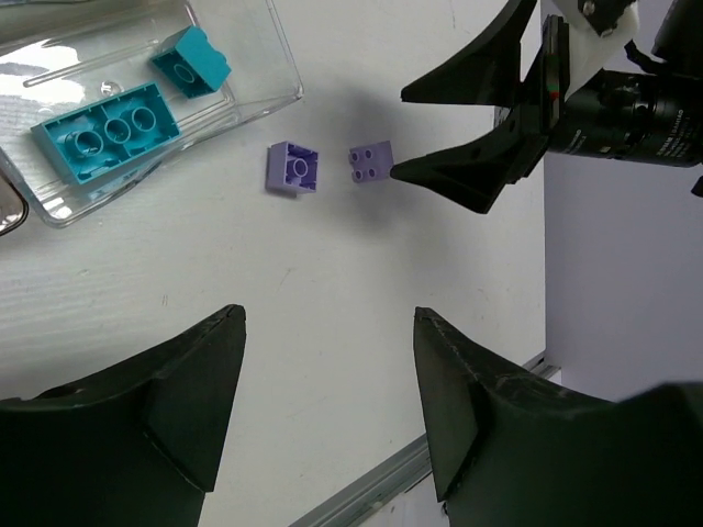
- what is distance of the spot at pixel [520, 227] to the camera
Give it in cm. Answer in JSON.
- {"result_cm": 65.2}
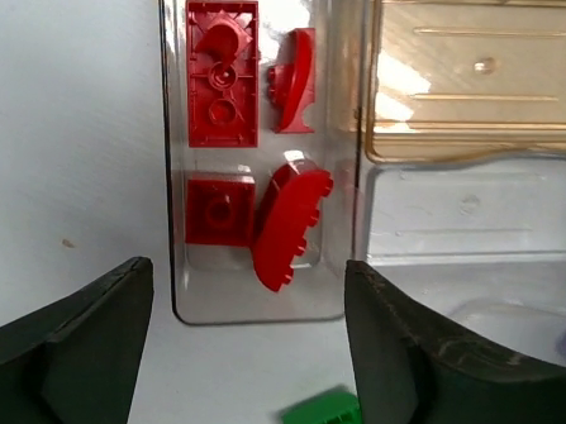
- what is distance of the spot at pixel [526, 360] to the camera
Give it in cm. Answer in JSON.
- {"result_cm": 7.7}
